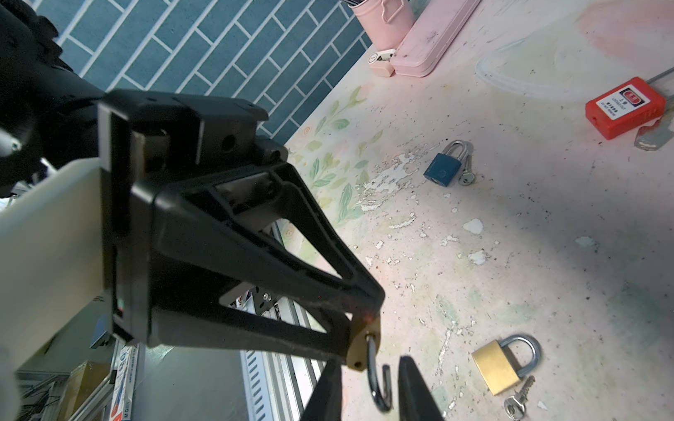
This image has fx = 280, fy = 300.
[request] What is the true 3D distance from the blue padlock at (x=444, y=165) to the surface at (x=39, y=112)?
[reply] Around 34.5 centimetres.
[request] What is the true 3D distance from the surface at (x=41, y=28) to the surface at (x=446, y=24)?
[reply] Around 47.8 centimetres.
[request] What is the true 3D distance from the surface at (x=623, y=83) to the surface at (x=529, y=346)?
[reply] Around 25.5 centimetres.
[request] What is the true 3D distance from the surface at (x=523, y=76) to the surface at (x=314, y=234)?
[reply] Around 37.9 centimetres.
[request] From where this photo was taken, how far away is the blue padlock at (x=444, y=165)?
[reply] Around 35.2 centimetres.
